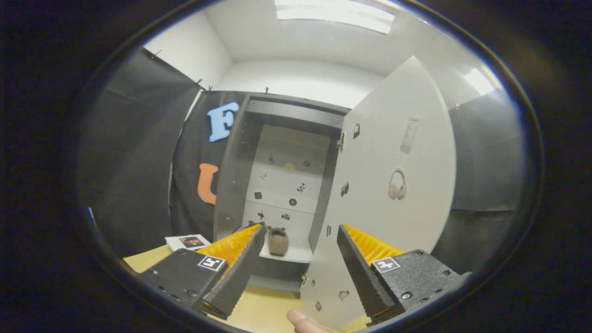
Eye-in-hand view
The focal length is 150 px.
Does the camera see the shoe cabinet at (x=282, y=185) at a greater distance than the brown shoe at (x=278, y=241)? yes
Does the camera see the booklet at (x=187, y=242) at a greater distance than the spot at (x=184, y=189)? no
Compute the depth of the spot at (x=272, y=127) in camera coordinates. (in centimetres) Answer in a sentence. In camera coordinates, the spot at (x=272, y=127) has a depth of 73.8 cm.
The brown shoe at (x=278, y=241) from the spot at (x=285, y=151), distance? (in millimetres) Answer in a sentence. The spot at (x=285, y=151) lies at a distance from the brown shoe at (x=278, y=241) of about 474 mm.
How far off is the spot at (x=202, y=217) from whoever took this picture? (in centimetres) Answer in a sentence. In camera coordinates, the spot at (x=202, y=217) has a depth of 91.1 cm.
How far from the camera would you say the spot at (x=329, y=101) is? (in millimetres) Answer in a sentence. From the viewpoint of this photo, the spot at (x=329, y=101) is 1353 mm away.
